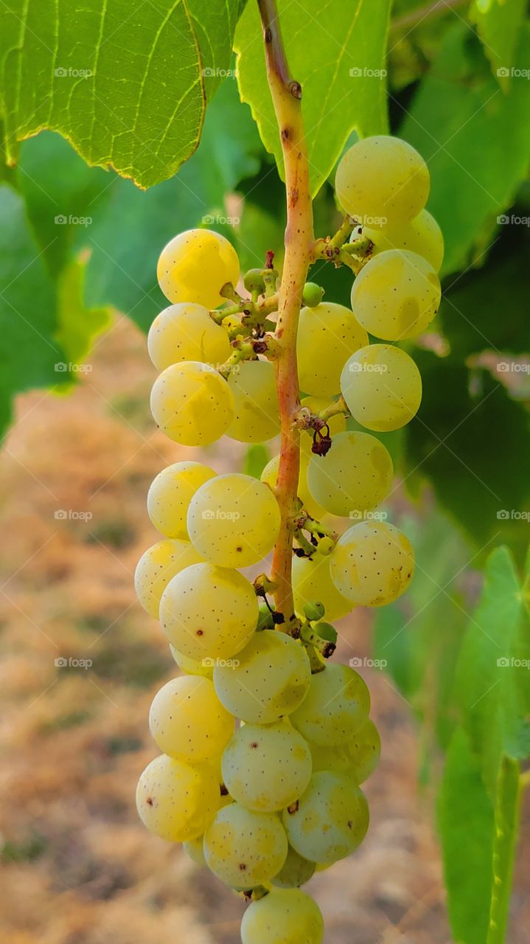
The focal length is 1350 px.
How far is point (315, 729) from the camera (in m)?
0.21
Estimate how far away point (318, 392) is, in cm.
21.7
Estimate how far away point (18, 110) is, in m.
0.20
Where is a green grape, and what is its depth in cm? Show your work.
Pixel: (208, 612)
Opposite edges: (161, 620), (256, 604)
Span in pixels = √((256 − 161)² + (620 − 604)²) = 96 px
True span ≈ 1.4 cm
Depth = focal length × true span / span in pixels = 1350 × 1.4 / 96 = 19.7 cm
